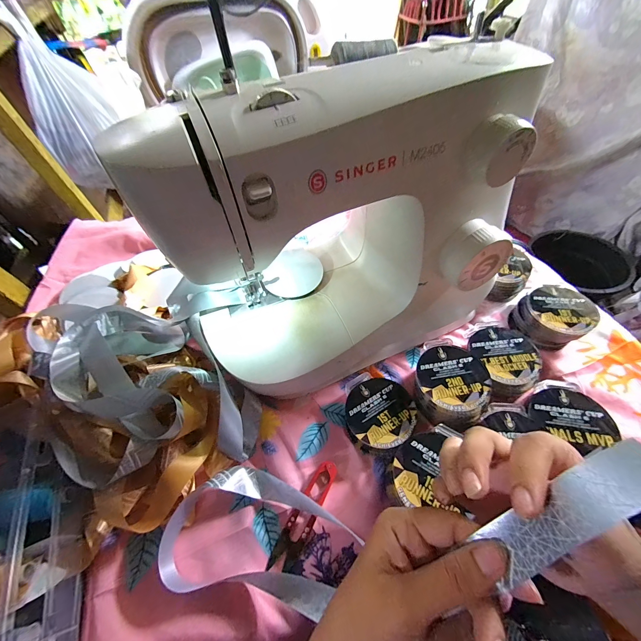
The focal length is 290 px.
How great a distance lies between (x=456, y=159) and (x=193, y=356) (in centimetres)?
33.7

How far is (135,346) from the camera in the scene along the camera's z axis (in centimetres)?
34.6

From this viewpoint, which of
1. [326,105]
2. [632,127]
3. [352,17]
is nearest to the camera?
[326,105]

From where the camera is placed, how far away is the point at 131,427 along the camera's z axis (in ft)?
0.898

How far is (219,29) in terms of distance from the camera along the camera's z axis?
106.7cm

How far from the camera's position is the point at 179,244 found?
23.5cm

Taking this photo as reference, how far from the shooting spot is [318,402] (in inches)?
13.84

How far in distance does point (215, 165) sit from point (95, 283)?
374 millimetres

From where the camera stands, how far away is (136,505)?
273mm

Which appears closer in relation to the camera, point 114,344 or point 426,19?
point 114,344

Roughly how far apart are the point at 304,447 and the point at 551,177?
150.9 centimetres

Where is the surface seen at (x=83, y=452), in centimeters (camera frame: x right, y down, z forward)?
(-22.1, 12.3, 27.4)

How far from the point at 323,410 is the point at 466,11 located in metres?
1.900

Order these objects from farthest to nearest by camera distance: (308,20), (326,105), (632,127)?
(308,20) > (632,127) > (326,105)

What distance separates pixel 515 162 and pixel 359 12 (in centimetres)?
191.5

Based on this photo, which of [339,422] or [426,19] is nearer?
[339,422]

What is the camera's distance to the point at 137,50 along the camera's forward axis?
116.6 centimetres

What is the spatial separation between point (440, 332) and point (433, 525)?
0.265 metres

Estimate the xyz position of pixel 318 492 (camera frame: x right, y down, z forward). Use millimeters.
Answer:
(-2, 172, 296)

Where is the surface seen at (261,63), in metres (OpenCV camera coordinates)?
(-0.256, -1.119, 1.284)

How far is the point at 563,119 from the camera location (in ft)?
3.649

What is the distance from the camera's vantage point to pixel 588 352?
1.199 ft

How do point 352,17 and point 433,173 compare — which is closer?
point 433,173
